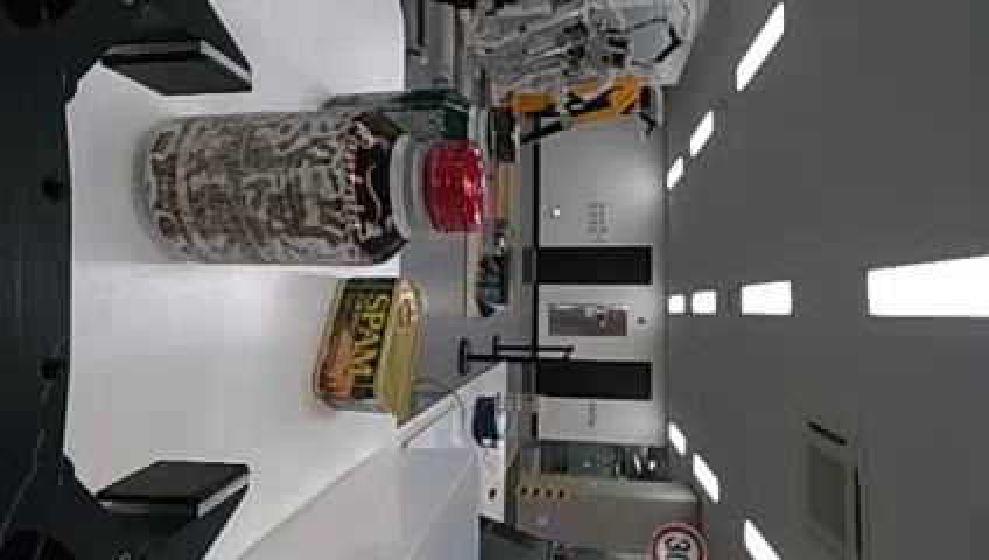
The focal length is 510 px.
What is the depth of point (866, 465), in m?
2.939
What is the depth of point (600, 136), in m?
7.099
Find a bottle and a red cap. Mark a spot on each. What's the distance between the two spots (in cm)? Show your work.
Bottle: pixel (278, 187), depth: about 18.9 cm
Red cap: pixel (456, 159), depth: about 20.0 cm
Offset across the image: about 6.7 cm
Depth offset = 20.0 - 18.9 = 1.1 cm
Straight-line distance = sqrt(offset across the image^2 + depth offset^2) = sqrt(6.7^2 + 1.1^2) = 6.8 cm
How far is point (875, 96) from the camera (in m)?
2.867
